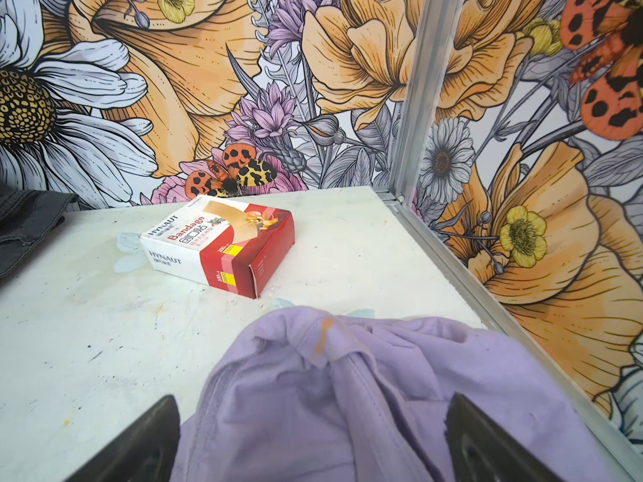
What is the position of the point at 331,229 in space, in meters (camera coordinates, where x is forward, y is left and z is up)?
(0.380, -0.013, 0.013)

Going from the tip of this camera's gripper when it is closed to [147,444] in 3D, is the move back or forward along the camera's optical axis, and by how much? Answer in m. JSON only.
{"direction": "back", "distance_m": 0.022}

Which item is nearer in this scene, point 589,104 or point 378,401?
point 378,401

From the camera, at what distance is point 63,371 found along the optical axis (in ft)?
0.685

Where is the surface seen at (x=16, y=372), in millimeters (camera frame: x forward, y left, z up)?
(206, 248, -99)

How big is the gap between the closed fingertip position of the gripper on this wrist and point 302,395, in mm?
61

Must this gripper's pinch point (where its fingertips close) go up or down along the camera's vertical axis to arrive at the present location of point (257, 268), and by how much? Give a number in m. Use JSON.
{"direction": "up", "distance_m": 0.029}

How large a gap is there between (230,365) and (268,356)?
21 millimetres

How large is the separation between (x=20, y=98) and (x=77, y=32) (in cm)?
11.3

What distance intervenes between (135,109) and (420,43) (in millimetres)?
418

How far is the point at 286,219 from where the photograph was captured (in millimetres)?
317

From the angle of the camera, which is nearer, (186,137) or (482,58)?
(482,58)

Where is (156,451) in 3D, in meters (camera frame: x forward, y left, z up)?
(0.074, 0.048, -0.057)

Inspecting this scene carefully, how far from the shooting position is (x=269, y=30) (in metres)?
0.370

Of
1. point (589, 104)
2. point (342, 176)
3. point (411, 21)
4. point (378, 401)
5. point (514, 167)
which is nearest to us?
point (378, 401)

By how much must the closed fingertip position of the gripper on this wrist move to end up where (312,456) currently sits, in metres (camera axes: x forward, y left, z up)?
(0.023, 0.000, -0.034)

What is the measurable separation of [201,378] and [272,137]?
348 millimetres

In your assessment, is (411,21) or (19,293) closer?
(19,293)

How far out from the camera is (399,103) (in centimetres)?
46.6

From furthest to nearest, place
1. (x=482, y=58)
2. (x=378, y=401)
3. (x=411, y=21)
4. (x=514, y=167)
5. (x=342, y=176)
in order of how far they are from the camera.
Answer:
(x=342, y=176)
(x=411, y=21)
(x=482, y=58)
(x=514, y=167)
(x=378, y=401)

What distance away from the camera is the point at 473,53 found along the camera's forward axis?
0.362 metres

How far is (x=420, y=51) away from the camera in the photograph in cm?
41.8

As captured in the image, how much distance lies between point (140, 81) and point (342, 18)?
0.927 ft

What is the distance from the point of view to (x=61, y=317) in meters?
0.249

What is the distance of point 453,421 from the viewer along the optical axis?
0.086m

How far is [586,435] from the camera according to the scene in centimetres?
16.2

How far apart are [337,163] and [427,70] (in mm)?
185
